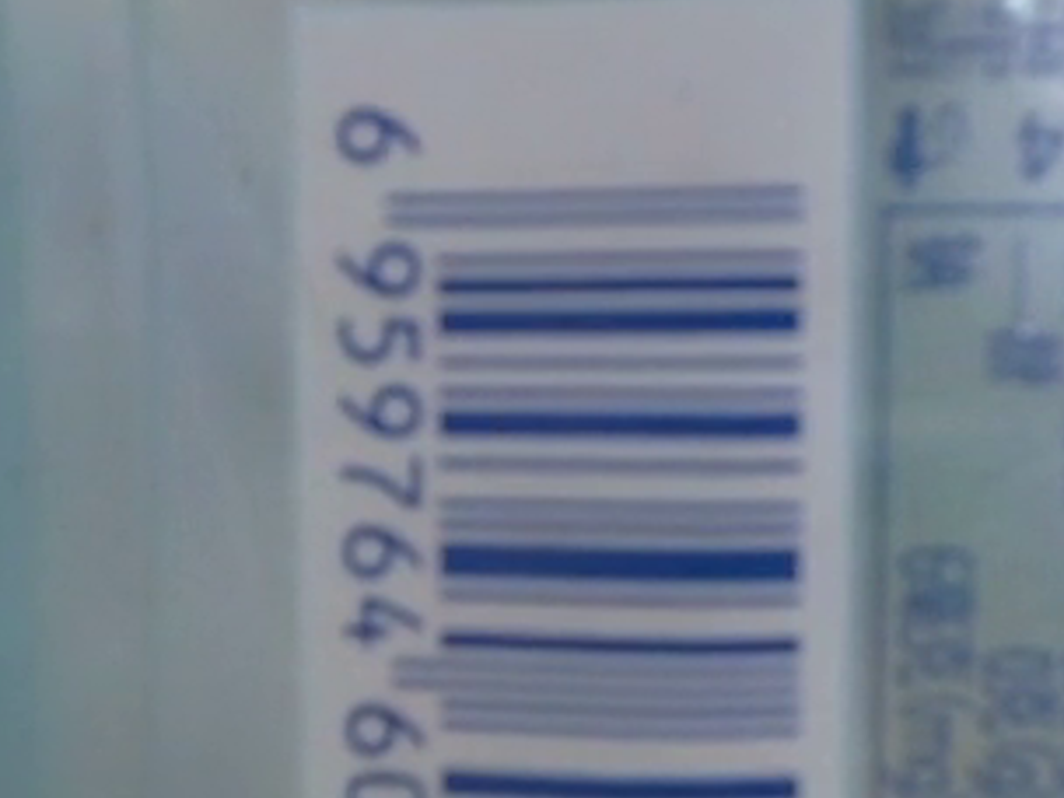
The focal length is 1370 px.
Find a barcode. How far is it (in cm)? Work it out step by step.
Position in the image: (575, 631)
Endpoints: (299, 593), (859, 593)
Span in the image = 859 - 299 = 560 px
Real span ≈ 2.1 cm
Distance = focal length * real span / span in the image = 1370 * 2.1 / 560 = 5.1 cm
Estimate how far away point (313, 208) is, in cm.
5.0
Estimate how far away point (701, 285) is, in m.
0.050
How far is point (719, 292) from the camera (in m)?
0.050
